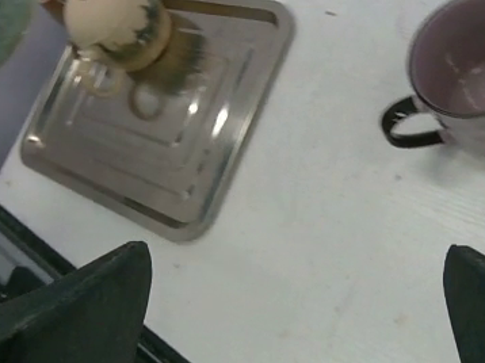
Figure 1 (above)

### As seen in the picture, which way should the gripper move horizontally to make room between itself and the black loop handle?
left

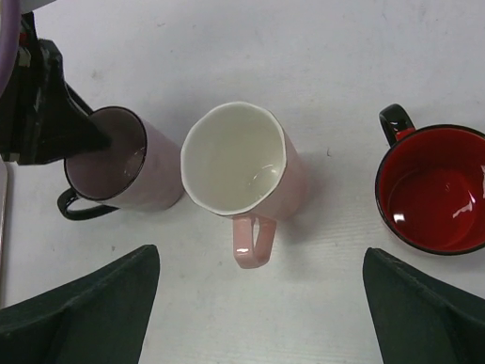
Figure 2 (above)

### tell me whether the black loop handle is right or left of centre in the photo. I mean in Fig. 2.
left

